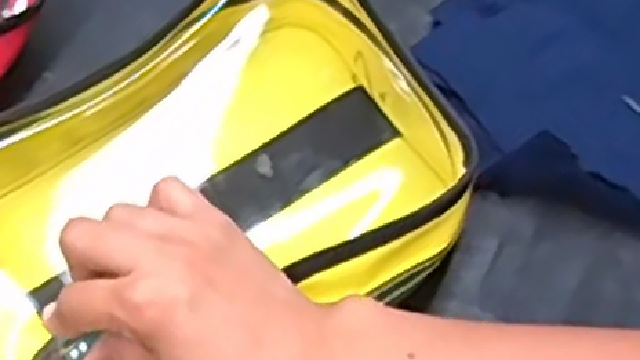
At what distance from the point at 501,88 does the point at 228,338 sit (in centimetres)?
23.4

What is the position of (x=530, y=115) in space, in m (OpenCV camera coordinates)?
(0.108, -0.033, 0.503)

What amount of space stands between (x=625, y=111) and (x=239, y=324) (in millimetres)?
264

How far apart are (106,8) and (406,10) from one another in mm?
176

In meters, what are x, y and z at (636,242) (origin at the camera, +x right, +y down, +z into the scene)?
(0.156, 0.031, 0.484)

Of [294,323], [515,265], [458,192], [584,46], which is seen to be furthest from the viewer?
[584,46]

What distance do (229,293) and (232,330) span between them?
0.015 meters

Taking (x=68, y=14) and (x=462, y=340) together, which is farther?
(x=68, y=14)

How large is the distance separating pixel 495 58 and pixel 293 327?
22.7 centimetres

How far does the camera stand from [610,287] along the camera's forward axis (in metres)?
0.475

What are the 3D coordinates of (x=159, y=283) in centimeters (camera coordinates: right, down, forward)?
(-5.9, 3.8, 34.3)

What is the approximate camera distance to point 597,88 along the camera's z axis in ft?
1.691

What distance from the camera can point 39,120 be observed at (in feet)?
1.456

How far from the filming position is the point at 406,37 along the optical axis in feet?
1.791

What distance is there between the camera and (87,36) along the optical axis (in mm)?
549

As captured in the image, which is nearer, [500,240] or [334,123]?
[334,123]

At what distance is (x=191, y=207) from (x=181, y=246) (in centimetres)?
3.0

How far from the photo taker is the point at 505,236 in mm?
485

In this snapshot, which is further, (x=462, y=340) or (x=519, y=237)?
(x=519, y=237)

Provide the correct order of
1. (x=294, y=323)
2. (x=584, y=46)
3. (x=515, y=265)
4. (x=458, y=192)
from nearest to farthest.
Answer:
1. (x=294, y=323)
2. (x=458, y=192)
3. (x=515, y=265)
4. (x=584, y=46)

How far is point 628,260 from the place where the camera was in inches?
18.97

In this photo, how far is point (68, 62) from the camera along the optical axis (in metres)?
0.542

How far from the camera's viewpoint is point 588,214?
1.594ft
